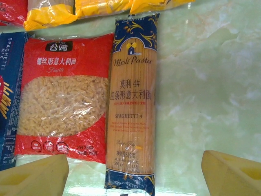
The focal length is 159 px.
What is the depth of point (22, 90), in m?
0.293
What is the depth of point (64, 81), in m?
0.271
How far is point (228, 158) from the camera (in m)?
0.079
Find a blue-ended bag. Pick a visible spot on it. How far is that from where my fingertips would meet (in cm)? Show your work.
Where the fingertips would meet: pixel (134, 160), depth ≈ 9.3 cm
Blue-ended bag: pixel (131, 106), depth ≈ 24.3 cm
Forward = object depth - fingertip depth = 24.3 - 9.3 = 15.0 cm
Right of the fingertips ≈ -0.2 cm
Down from the fingertips ≈ -2.4 cm
Distance = sqrt(forward^2 + right^2 + down^2) = sqrt(15.0^2 + (-0.2)^2 + (-2.4)^2) = 15.2 cm
